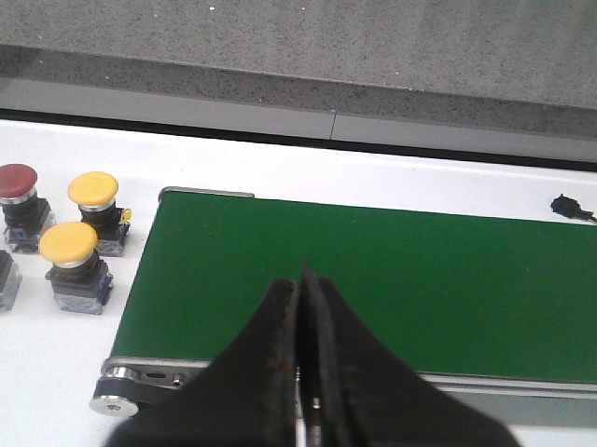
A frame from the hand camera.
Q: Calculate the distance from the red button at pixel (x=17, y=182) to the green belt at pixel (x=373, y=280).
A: 11.4 inches
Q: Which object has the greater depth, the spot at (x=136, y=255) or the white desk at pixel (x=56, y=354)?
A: The spot at (x=136, y=255)
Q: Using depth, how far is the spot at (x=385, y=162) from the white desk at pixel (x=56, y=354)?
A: 15.6 inches
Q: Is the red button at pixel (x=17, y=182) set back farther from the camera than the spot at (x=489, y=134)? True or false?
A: False
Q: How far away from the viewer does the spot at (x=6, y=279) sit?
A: 14.2 inches
